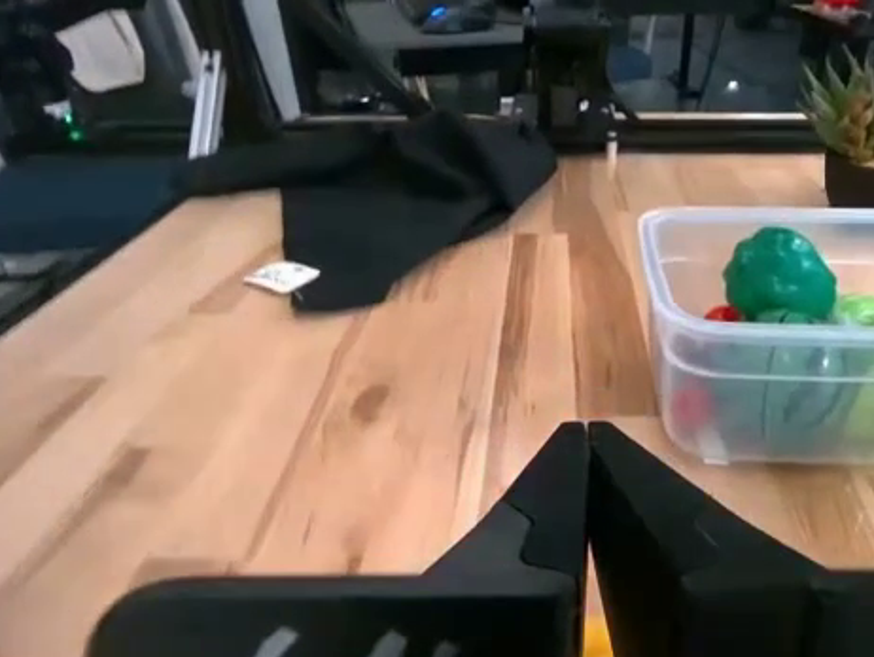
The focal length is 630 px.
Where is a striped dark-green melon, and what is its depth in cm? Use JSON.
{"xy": [806, 394], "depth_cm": 24.2}
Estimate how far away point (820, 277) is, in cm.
29.6
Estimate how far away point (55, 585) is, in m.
0.245
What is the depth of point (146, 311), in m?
0.413
